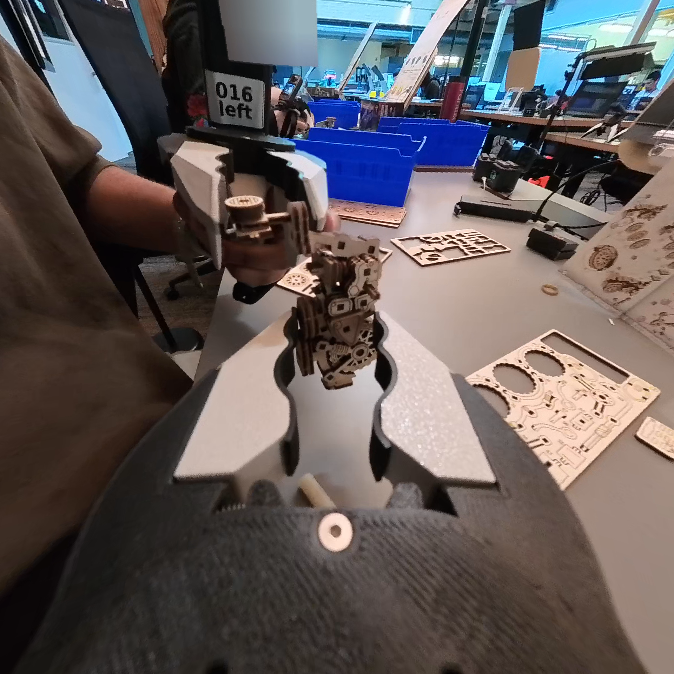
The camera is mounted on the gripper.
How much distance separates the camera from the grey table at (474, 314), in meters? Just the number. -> 0.312
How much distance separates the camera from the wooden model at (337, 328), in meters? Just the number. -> 0.131
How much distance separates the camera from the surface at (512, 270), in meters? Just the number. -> 0.393
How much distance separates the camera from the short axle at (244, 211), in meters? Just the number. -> 0.099
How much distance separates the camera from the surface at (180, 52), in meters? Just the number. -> 0.878
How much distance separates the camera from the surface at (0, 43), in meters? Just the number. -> 0.207
